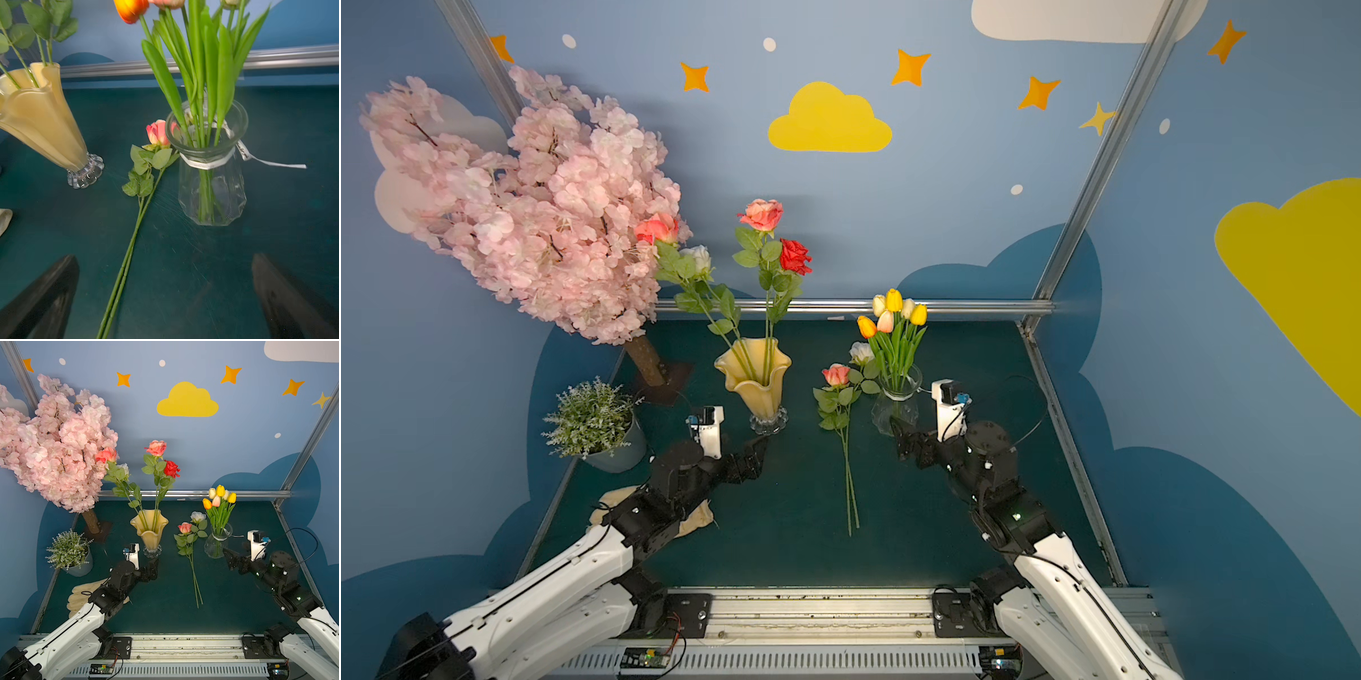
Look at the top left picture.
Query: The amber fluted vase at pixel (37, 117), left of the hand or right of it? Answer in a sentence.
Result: Horizontally, the amber fluted vase at pixel (37, 117) is offset from the gripper to the left.
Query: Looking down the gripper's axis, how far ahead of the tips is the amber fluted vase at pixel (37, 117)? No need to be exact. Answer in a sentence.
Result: The amber fluted vase at pixel (37, 117) lies ahead of the gripper tips, along the gripper axis, by 0.24 meters.
